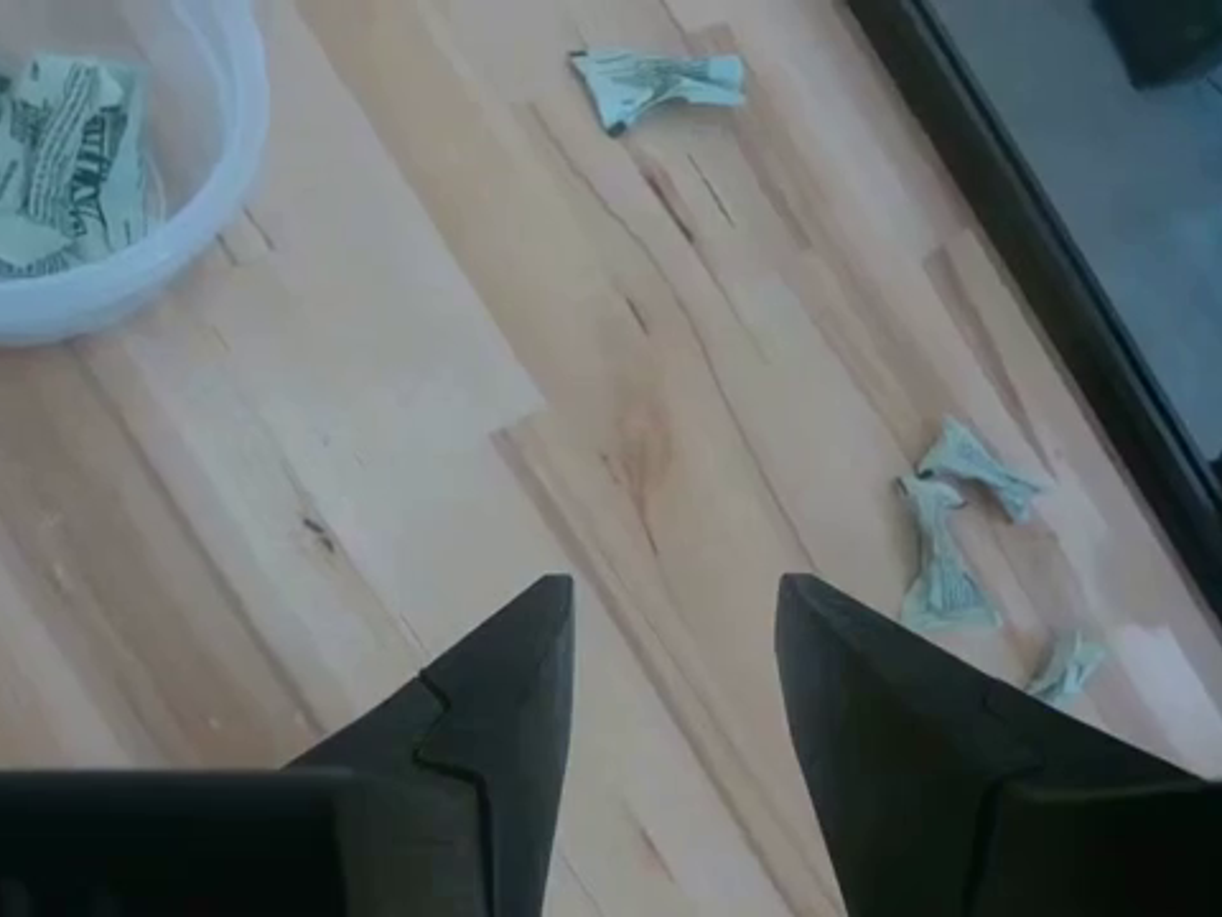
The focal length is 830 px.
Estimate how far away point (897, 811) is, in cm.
7.2
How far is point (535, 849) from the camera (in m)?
0.08
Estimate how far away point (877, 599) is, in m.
0.27
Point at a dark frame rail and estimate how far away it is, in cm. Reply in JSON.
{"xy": [1169, 469], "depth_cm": 34.8}
